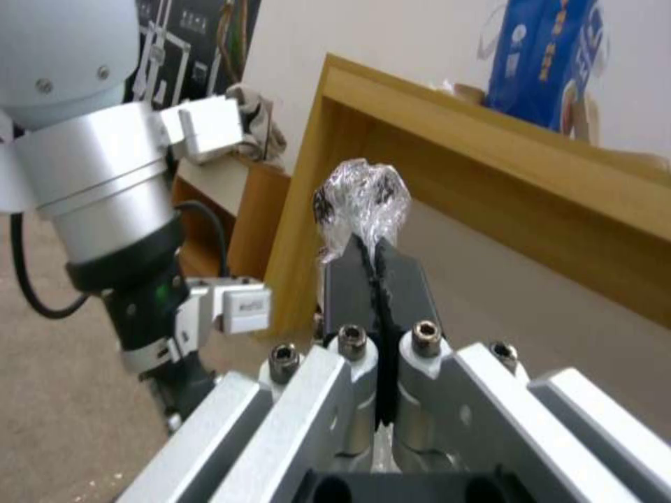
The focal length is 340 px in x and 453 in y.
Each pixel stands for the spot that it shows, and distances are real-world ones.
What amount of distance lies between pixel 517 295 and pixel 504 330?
0.372 feet

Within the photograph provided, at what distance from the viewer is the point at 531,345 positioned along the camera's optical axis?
1260 mm

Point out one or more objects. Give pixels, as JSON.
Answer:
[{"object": "wad", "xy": [362, 198]}]

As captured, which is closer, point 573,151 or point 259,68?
point 573,151

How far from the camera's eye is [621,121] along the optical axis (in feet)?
3.654

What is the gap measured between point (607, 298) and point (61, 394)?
149.4 centimetres

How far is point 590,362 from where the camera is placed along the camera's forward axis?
1169 mm

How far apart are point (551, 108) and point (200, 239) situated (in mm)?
1331

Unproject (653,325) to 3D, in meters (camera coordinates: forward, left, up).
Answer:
(1.094, -1.021, -0.178)

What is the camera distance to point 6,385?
2.193ft

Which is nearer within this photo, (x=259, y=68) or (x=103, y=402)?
(x=103, y=402)

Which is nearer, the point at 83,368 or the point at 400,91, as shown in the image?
the point at 83,368

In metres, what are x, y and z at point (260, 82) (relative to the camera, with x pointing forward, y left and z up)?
(1.909, 0.429, 0.716)

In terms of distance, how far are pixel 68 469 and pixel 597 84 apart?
1588 mm

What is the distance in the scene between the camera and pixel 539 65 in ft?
2.958

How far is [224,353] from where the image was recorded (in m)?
1.048

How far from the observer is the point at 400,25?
1.497m

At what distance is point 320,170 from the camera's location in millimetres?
1245
